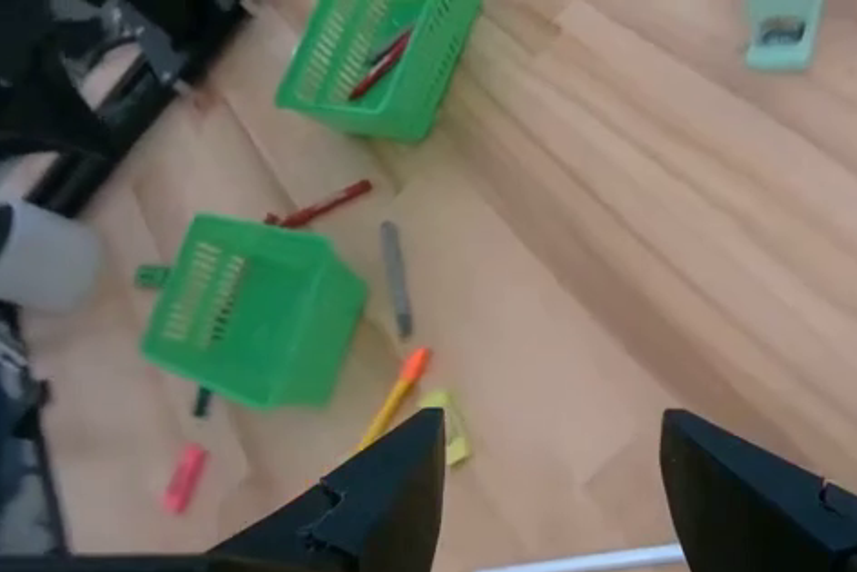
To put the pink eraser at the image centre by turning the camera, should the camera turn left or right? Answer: left
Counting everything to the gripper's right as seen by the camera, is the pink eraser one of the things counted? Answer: no
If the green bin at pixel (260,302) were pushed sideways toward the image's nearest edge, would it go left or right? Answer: left
